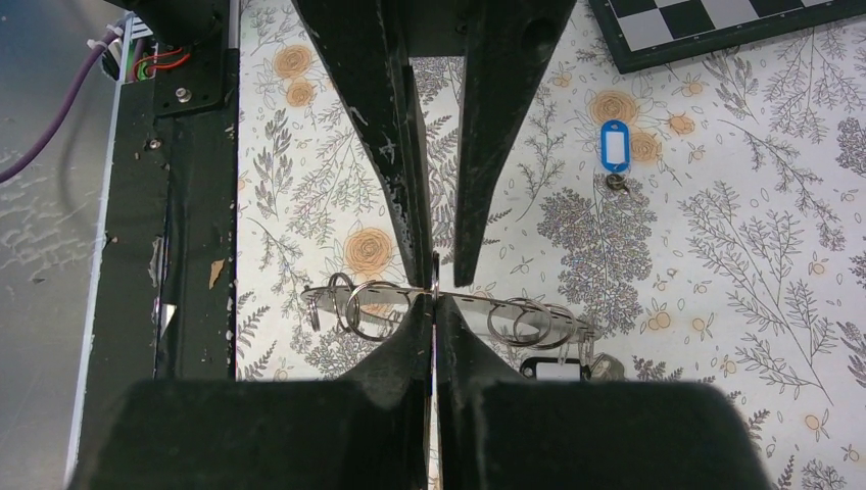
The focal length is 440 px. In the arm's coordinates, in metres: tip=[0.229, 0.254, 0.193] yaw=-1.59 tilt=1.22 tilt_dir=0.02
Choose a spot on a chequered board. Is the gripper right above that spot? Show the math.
Chequered board: at (660, 31)
Spot straight below the gripper: (466, 358)
Error right in the picture ~ 0.172 m
Error up in the picture ~ 0.263 m
Picture right, in the arm's axes = (cos(yaw), sin(yaw)) = (cos(-1.59), sin(-1.59)) = (-0.019, -1.000)
Picture up, in the arm's axes = (-sin(yaw), cos(yaw)) = (1.000, -0.019)
Move = error right * picture right + error up * picture up = 0.172 * (-0.019, -1.000) + 0.263 * (1.000, -0.019) = (0.260, -0.177) m
Goal = tip + move = (0.229, 0.254) + (0.260, -0.177) = (0.489, 0.077) m
Length of the move = sqrt(0.260**2 + (-0.177)**2) = 0.315 m
Lined up (within 0.02 m)? 0.315 >= 0.02, so no
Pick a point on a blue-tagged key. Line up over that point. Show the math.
Blue-tagged key: at (615, 130)
Spot straight below the gripper: (466, 358)
Error right in the picture ~ 0.129 m
Error up in the picture ~ 0.183 m
Picture right, in the arm's axes = (cos(yaw), sin(yaw)) = (cos(-1.59), sin(-1.59)) = (-0.019, -1.000)
Picture up, in the arm's axes = (-sin(yaw), cos(yaw)) = (1.000, -0.019)
Move = error right * picture right + error up * picture up = 0.129 * (-0.019, -1.000) + 0.183 * (1.000, -0.019) = (0.181, -0.132) m
Goal = tip + move = (0.229, 0.254) + (0.181, -0.132) = (0.410, 0.122) m
Length of the move = sqrt(0.181**2 + (-0.132)**2) = 0.224 m
Already lined up (within 0.02 m)? 0.224 >= 0.02, so no
